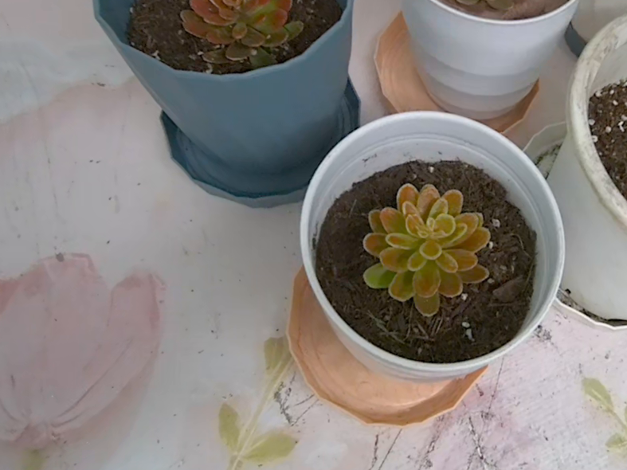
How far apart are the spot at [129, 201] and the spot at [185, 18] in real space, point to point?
around 13.1 centimeters
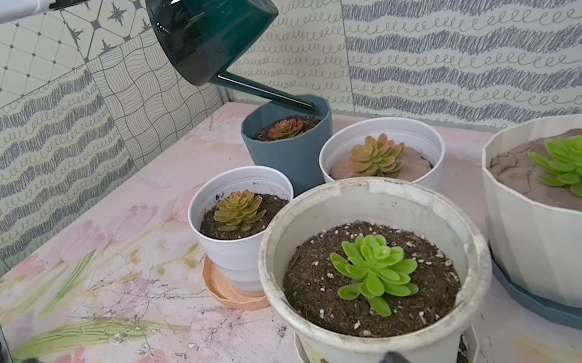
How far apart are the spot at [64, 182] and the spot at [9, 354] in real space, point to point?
around 35.8 centimeters
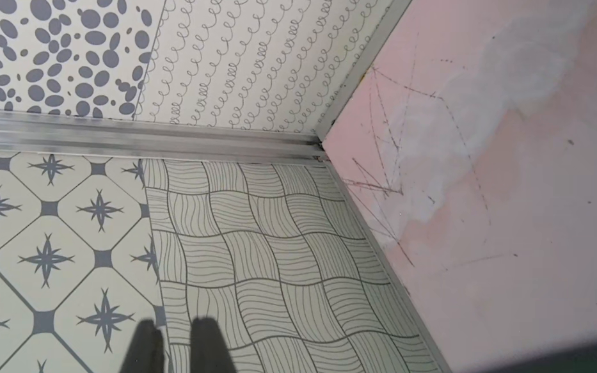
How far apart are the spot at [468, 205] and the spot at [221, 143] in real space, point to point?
around 28.2 centimeters
